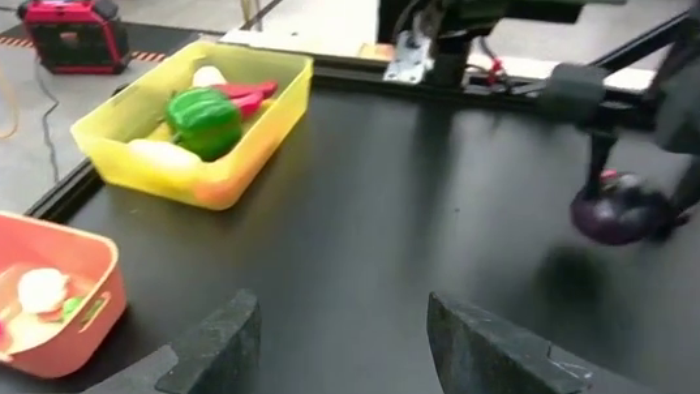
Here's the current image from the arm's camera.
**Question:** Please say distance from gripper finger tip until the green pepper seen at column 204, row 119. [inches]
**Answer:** 15.4 in

